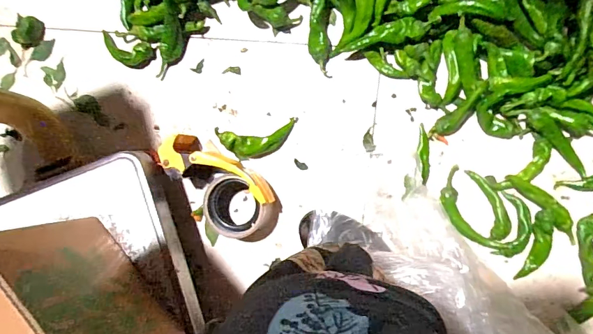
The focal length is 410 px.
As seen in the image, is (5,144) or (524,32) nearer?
(524,32)

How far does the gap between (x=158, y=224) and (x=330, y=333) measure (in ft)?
1.357

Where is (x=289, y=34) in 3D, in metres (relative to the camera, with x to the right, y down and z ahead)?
(-0.011, -0.193, 0.593)

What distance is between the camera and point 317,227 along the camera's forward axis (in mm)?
532

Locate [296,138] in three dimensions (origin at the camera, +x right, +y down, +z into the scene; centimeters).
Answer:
(-0.1, -4.2, 58.4)

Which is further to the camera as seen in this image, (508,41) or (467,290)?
(508,41)

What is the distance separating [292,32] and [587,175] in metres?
0.431

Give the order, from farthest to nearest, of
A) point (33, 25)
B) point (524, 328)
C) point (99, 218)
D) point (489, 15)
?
1. point (33, 25)
2. point (99, 218)
3. point (489, 15)
4. point (524, 328)

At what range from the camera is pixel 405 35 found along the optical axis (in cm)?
51.5

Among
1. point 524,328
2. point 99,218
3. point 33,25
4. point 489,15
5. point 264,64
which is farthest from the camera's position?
point 33,25

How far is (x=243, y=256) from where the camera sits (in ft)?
1.946

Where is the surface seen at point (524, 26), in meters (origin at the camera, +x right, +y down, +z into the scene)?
(0.280, -0.171, 0.499)

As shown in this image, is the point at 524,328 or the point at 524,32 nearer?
the point at 524,328

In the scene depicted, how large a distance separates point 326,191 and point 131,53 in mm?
362

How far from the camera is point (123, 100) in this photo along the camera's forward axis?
2.132 feet

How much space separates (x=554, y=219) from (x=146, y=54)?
611 millimetres

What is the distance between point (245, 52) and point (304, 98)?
0.117 meters

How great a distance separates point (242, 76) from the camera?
607mm

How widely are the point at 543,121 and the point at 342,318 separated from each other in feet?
1.485

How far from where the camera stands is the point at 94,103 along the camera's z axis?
0.640 metres

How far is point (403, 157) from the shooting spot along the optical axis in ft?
1.815

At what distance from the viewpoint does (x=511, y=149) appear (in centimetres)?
53.7

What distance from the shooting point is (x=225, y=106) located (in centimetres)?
60.7
